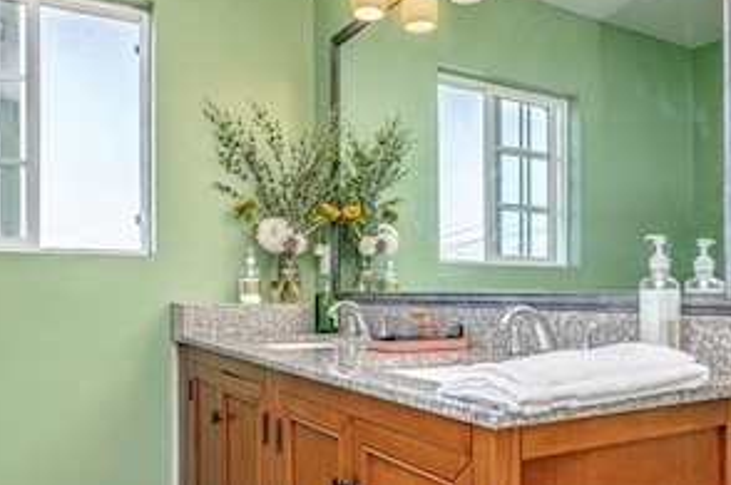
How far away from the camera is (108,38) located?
2.57 meters

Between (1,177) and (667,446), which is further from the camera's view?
(1,177)

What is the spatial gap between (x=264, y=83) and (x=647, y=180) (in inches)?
67.0

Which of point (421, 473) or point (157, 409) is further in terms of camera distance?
point (157, 409)

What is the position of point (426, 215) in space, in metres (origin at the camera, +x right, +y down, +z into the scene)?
(0.20, -0.08, 2.27)

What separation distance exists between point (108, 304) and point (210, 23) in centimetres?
113

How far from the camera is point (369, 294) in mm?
2486

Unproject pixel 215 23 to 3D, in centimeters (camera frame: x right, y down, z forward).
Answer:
(-57, -83, 269)

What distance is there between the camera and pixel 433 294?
7.07 feet

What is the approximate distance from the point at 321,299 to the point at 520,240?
94 centimetres

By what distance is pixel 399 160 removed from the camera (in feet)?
7.89

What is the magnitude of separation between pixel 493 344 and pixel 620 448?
31.9 inches

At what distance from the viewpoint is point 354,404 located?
1.25m

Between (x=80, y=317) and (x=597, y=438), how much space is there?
189 cm

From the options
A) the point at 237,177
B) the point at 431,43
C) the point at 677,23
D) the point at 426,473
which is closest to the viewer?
the point at 426,473

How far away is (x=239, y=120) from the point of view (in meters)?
2.70

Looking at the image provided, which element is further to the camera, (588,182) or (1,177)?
(1,177)

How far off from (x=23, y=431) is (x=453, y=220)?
62.0 inches

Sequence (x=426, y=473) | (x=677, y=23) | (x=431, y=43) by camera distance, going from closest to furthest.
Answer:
(x=426, y=473)
(x=677, y=23)
(x=431, y=43)

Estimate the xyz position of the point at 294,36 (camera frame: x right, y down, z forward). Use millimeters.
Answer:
(-287, -830, 2861)

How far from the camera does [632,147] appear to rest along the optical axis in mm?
1560

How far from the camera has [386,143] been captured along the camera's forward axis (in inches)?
96.8

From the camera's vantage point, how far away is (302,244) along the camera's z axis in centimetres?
263
